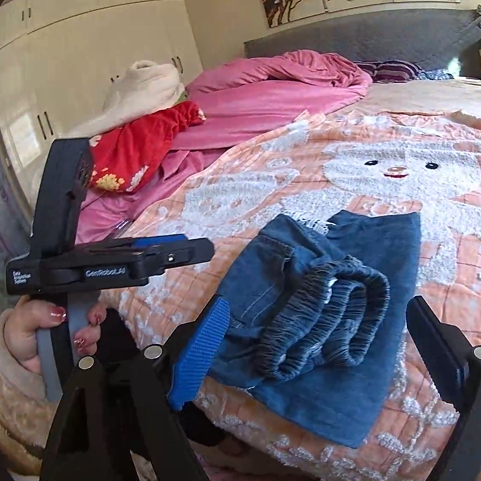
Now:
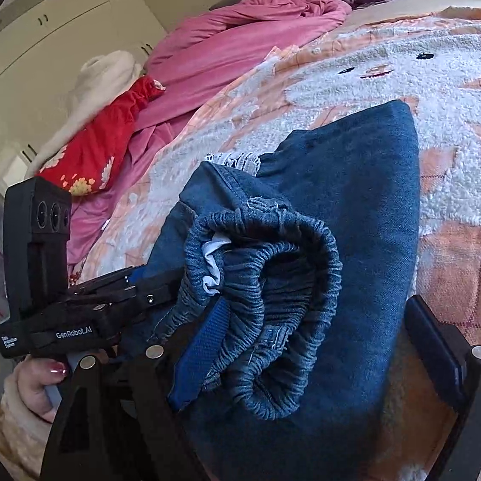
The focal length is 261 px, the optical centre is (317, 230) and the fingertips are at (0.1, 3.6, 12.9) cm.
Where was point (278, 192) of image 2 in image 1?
[341, 250]
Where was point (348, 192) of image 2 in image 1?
[383, 259]
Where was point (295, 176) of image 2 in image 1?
[349, 244]
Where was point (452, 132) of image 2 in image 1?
[439, 233]
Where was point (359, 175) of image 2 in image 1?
[390, 252]
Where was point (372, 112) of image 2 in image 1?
[400, 217]
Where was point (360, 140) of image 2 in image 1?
[393, 233]
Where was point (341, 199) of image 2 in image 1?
[380, 263]
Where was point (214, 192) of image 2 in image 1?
[295, 239]
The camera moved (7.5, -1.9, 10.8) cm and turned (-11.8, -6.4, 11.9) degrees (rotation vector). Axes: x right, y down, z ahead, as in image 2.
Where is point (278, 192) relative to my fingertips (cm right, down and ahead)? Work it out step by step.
Same point in image 1: (341, 250)
Lens distortion: small
With the camera's turn undone = (341, 250) rotated by (11.8, 6.4, -11.9) degrees = (369, 188)
Disparity in x = 369 - 278 = 91 px
Pixels from centre = 369 - 317 = 52 px
Depth = (focal length × move right - pixels from centre × move ahead) / disparity = (261 × 7.5 - 52 × 10.8) / 91 = (1957.5 - 561.6) / 91 = 1395.9 / 91 = 15.3 cm
Right of the camera = (x - centre x) × depth / focal length = (278 - 317) × 15.3 / 261 = -2.3 cm
Down from the camera = (y - centre y) × depth / focal length = (192 - 230) × 15.3 / 261 = -2.2 cm
Offset = (right, down, depth) - fingertips = (-2.3, -2.2, 15.3) - (0.1, 3.6, 12.9) = (-2.4, -5.8, 2.4) cm
Between the fingers? no
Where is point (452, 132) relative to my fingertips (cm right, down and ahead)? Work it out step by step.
Same point in image 1: (439, 233)
Lens distortion: too large to triangulate
Depth by eye ≈ 15.2 cm
Right of the camera ≈ 9.2 cm
Down from the camera ≈ -6.7 cm
Offset = (right, down, depth) - fingertips = (9.2, -6.7, 15.2) - (0.1, 3.6, 12.9) = (9.1, -10.3, 2.3) cm
Between the fingers? no
